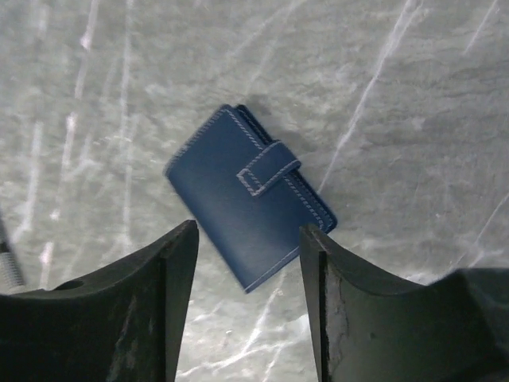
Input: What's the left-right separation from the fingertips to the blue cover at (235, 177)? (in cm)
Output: left by 1.3
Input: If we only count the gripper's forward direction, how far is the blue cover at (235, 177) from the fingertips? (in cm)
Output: 5.2
